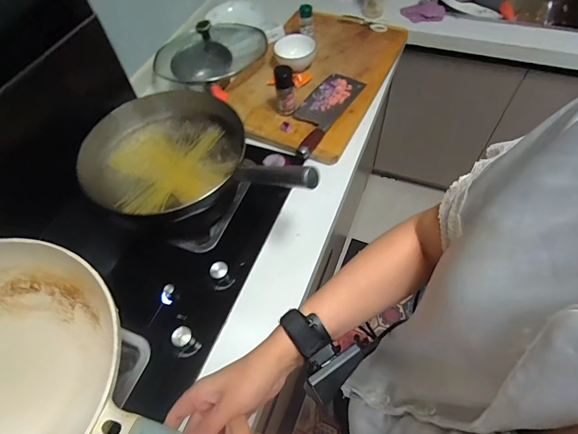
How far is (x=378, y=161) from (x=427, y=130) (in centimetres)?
24.8

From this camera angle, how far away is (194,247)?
0.73m

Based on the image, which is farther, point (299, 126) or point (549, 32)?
point (549, 32)

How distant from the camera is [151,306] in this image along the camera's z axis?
0.67 meters

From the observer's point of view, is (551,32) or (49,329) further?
(551,32)

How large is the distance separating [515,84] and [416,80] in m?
0.31

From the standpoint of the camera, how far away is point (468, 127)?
138.9 centimetres

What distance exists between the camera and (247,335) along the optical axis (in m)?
0.69

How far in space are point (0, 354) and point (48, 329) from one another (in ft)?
0.19

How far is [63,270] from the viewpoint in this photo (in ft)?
1.55

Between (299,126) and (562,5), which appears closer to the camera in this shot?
(299,126)

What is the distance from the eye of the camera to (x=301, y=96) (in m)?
0.93

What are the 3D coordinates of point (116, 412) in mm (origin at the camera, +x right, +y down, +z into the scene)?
(-171, 194, 358)

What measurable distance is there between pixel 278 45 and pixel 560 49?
29.80 inches

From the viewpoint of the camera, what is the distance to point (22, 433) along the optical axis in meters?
0.43

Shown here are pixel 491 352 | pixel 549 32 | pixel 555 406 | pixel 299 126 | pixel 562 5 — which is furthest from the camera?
pixel 562 5

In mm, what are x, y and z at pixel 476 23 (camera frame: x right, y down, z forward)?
(536, -553, 1035)

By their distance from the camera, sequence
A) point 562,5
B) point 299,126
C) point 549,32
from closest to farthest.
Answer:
point 299,126 → point 549,32 → point 562,5

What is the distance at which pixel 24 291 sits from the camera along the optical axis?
0.48m

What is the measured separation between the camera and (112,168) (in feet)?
2.35

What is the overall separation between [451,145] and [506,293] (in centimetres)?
139.6

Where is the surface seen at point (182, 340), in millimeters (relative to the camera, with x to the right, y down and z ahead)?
(-176, 204, 600)

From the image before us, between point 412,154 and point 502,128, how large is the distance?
33.8 centimetres
